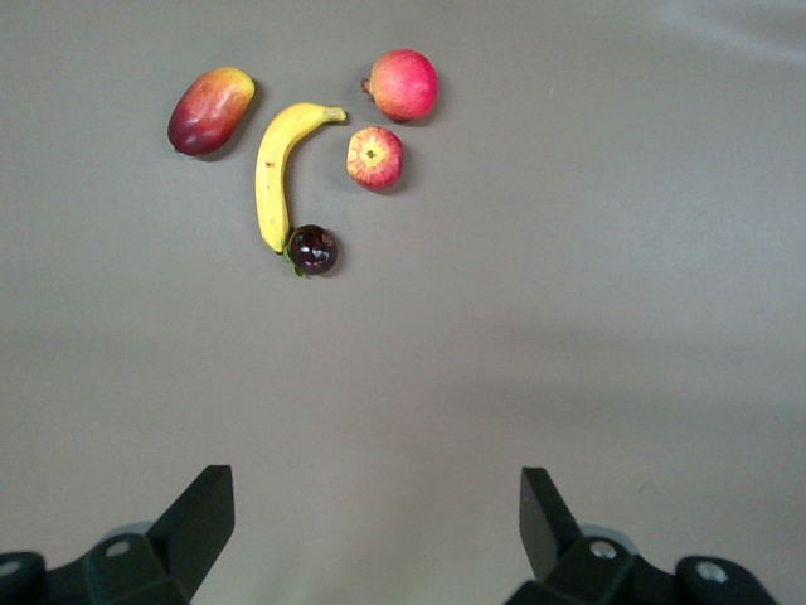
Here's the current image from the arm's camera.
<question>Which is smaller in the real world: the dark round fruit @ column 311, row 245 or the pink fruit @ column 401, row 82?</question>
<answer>the dark round fruit</answer>
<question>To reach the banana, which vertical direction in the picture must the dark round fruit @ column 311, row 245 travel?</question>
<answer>up</answer>
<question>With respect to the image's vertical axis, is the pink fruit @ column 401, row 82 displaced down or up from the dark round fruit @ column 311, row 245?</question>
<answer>up</answer>
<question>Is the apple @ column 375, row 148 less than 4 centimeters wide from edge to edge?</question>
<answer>no</answer>
